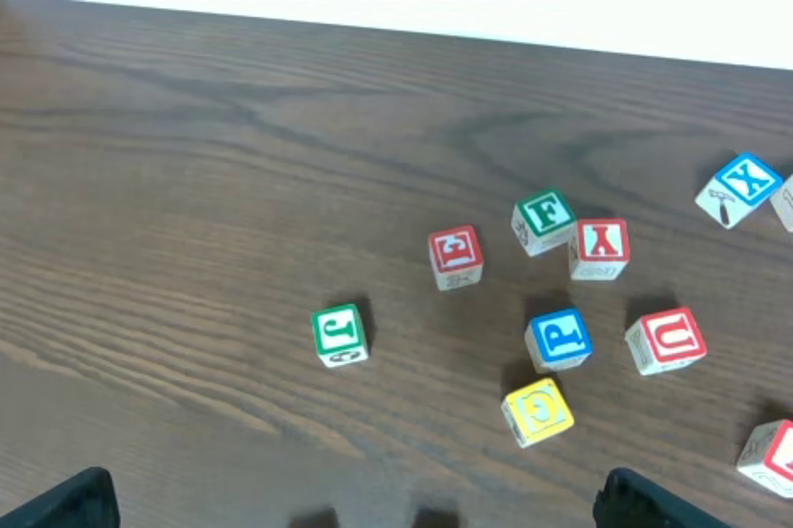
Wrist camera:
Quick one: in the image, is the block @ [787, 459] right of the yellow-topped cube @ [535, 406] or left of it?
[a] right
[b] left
[a]

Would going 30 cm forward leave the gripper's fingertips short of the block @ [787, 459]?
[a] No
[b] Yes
[a]

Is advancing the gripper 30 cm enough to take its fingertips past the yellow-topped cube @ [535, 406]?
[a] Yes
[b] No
[a]

